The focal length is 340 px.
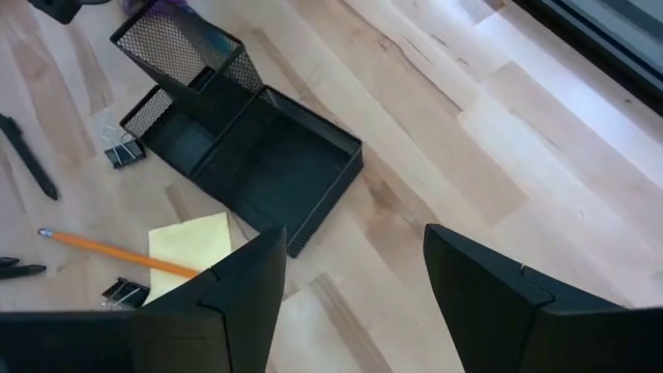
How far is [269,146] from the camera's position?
1.071 ft

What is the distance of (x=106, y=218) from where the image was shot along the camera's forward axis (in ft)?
1.062

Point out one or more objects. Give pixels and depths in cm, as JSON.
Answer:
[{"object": "organizer", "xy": [250, 155], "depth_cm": 32.5}]

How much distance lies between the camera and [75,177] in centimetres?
34.3

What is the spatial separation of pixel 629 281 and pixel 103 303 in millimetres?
433

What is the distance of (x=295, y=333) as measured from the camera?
10.66 inches

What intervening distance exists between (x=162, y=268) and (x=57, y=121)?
8.78 inches

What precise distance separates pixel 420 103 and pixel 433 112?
0.016m

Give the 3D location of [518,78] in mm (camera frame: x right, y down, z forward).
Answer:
(181, -102, 321)

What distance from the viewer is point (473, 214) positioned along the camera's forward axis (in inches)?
11.21

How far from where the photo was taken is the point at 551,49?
1.072ft

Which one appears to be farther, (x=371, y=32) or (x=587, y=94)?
(x=371, y=32)

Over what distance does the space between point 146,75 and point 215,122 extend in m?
0.146

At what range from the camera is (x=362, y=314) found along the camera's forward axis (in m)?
0.269

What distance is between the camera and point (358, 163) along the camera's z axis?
289 millimetres

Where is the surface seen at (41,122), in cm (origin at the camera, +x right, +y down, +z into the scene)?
(-32.1, -6.9, 37.2)

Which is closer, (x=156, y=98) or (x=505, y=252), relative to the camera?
(x=505, y=252)

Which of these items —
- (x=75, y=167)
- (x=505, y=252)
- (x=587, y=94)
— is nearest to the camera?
(x=505, y=252)
